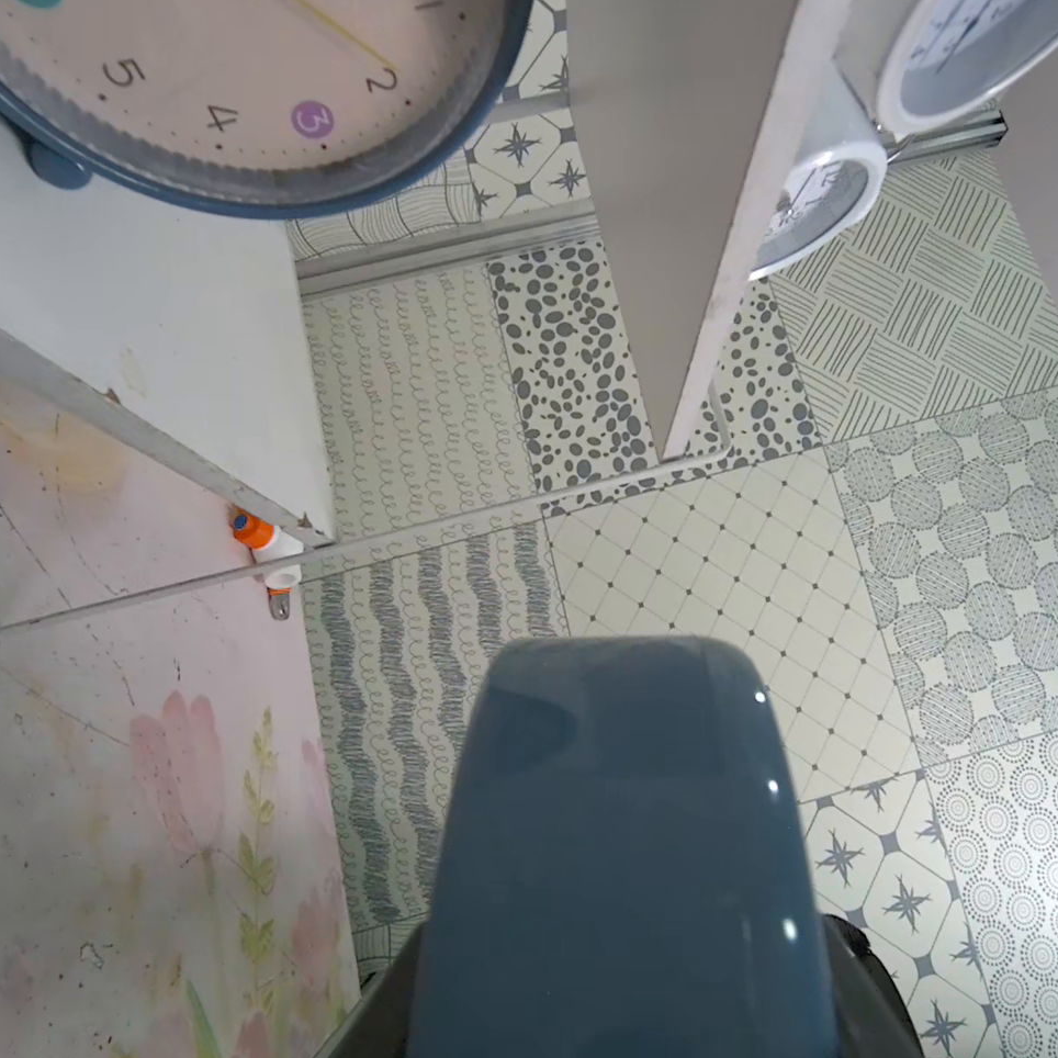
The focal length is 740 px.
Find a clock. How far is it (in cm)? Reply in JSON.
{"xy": [274, 74], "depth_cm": 17.5}
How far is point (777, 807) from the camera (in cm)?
7.8
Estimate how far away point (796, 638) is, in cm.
82.6
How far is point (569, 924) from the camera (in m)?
0.070
